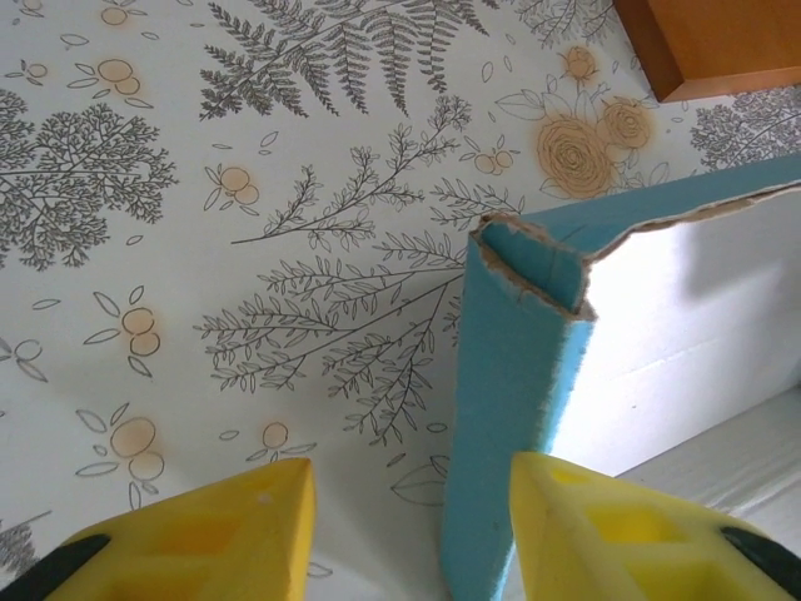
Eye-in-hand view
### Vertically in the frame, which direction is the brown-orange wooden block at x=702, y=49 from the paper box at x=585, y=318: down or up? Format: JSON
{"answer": "up"}

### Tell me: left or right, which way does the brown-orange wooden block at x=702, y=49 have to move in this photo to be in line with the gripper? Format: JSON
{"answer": "left"}

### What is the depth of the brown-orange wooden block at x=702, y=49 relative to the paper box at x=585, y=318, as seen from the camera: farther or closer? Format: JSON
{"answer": "farther"}

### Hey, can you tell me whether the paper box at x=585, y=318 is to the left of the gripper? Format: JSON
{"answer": false}

